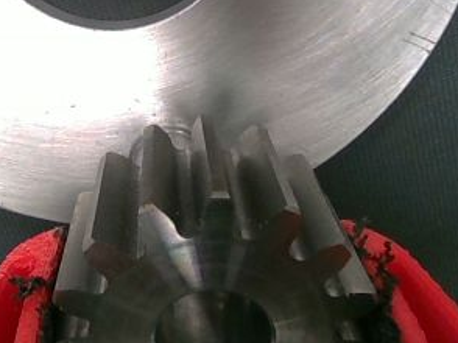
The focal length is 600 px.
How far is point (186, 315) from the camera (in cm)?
8.1
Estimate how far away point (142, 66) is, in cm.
11.7
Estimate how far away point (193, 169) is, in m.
0.086
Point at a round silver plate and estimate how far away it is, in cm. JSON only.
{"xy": [3, 97], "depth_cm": 11.8}
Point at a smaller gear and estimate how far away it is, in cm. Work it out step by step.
Location: (214, 287)
Endpoints: (65, 257), (360, 314)
Span in the image = √((360 − 65)² + (314 − 257)²) = 300 px
Actual span ≈ 3.9 cm
Depth = focal length × actual span ÷ span in the image = 600 × 3.9 ÷ 300 = 7.8 cm
